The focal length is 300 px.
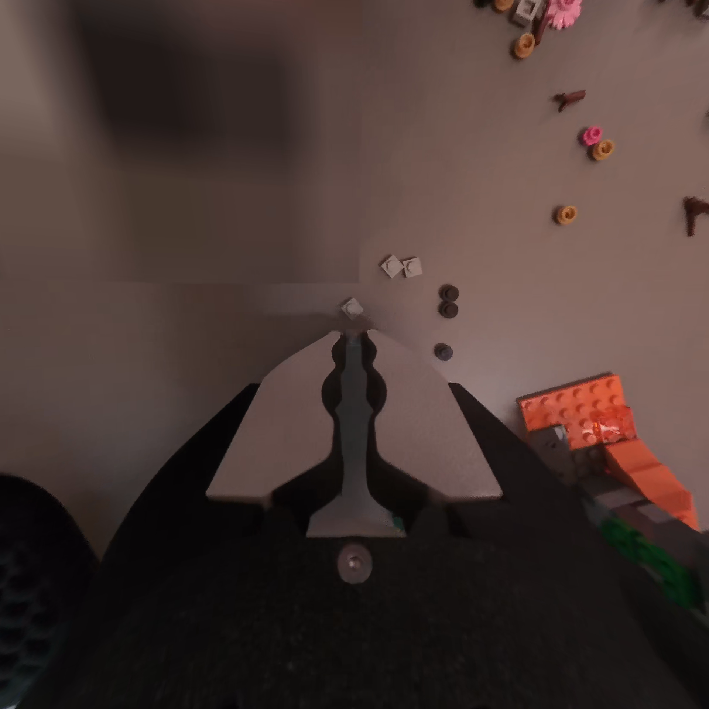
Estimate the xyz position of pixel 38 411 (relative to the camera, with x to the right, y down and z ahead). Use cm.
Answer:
(-17.5, 3.1, 16.5)

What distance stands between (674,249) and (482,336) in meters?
0.098

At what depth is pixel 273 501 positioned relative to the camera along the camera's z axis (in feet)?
0.207

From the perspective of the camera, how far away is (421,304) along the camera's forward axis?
151 mm

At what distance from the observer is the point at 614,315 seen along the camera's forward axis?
14.8 centimetres

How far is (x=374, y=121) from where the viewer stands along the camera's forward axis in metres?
0.140

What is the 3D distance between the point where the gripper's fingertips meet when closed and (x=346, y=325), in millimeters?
12

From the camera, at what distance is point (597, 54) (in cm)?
13.3

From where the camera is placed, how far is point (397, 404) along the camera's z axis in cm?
8.7

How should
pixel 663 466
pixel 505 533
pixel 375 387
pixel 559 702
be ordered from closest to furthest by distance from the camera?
pixel 559 702 < pixel 505 533 < pixel 375 387 < pixel 663 466

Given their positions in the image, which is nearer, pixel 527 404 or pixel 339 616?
pixel 339 616

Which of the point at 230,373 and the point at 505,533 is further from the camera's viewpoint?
the point at 230,373

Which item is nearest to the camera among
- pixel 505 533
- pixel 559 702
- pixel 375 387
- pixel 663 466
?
pixel 559 702

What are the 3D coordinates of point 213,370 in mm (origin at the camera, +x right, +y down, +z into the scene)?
(-75, 9, 159)

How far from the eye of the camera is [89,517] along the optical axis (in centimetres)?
17.2

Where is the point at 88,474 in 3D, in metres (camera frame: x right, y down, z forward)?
(-0.151, 0.068, 0.169)

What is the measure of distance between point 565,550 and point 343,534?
0.457ft

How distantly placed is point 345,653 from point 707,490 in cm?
22.5

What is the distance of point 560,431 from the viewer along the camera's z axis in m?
0.150

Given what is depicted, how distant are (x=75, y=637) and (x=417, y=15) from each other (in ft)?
0.738

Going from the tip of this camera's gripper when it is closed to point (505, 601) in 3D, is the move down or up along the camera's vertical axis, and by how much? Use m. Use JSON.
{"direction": "down", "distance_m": 0.046}

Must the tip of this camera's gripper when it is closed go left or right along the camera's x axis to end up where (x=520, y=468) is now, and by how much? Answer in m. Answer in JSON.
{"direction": "right", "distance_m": 0.039}

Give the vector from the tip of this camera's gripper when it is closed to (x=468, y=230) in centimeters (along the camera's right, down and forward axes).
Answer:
(5.5, -5.2, 0.1)

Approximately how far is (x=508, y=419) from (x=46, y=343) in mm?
250

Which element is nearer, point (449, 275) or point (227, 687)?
point (227, 687)

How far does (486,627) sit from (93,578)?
22.3 cm

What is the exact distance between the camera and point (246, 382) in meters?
0.159
